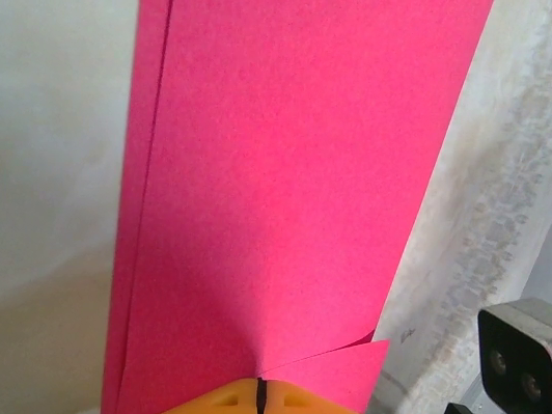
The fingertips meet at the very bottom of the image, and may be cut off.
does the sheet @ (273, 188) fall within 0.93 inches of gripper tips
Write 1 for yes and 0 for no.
0

